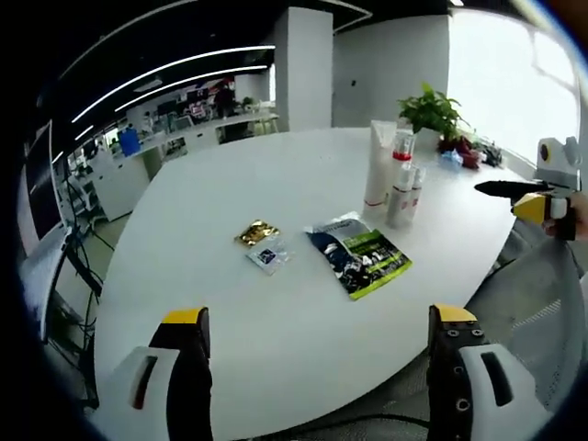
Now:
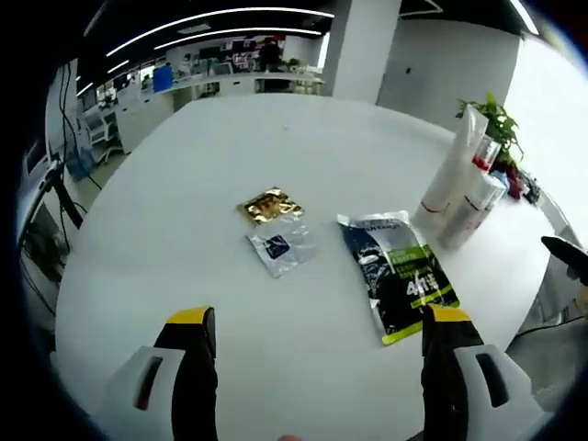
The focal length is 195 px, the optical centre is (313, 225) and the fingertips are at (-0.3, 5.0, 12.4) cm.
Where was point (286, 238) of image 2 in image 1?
[272, 250]
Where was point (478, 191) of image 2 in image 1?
[401, 178]
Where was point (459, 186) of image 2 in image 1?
[387, 179]
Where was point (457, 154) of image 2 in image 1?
[377, 157]
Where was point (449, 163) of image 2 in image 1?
[373, 165]
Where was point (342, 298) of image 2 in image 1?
[316, 279]
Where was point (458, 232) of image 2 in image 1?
[397, 213]
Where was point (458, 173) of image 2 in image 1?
[383, 170]
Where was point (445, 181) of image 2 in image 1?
[375, 180]
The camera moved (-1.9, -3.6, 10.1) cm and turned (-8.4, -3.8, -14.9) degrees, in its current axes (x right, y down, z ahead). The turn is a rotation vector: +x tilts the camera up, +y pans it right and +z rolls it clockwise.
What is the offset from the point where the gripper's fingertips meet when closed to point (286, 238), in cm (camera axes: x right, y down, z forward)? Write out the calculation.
Match in image 1: (272, 250)
Lens distortion: small
With the camera's turn undone = (272, 250) rotated by (8.4, 3.8, 14.9) degrees = (284, 212)
Parallax in y = 212 - 238 = -26 px
Pixels from centre = 212 - 225 = -13 px
Depth = (focal length · move down - pixels from centre · move ahead) / parallax = (195 · (-3.6) - (-13) · 10.1) / (-26) = (-702 - (-131.3)) / (-26) = -570.7 / (-26) = 22.0 cm
Right of the camera = (x - centre x) · depth / focal length = (286 - 313) · 22.0 / 195 = -3.0 cm
Down from the camera = (y - centre y) · depth / focal length = (238 - 225) · 22.0 / 195 = 1.5 cm
From the fingertips = (right, down, depth) - fingertips = (-3.0, 1.5, 22.0) - (-0.3, 5.0, 12.4) = (-2.7, -3.5, 9.6) cm
Between the fingers? no
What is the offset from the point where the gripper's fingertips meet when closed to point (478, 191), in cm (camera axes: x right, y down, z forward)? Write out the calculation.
Match in image 1: (401, 178)
Lens distortion: too large to triangulate
Depth by eye ≈ 17.2 cm
Right of the camera ≈ 20.2 cm
Down from the camera ≈ -4.2 cm
From the fingertips = (right, down, depth) - fingertips = (20.2, -4.2, 17.2) - (-0.3, 5.0, 12.4) = (20.5, -9.2, 4.8) cm
Between the fingers? no
